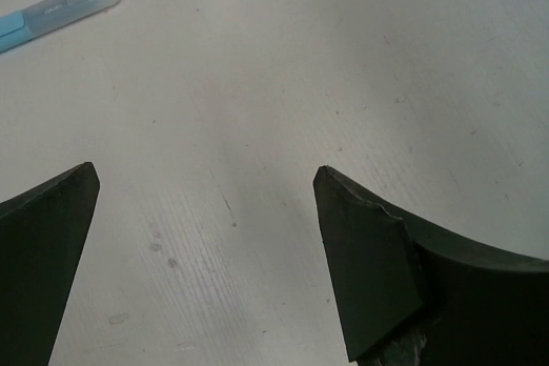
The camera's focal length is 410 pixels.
fingertip-to-blue highlighter lateral offset ... 14.5 cm left.
the blue highlighter along-axis offset from the fingertips ... 17.1 cm.
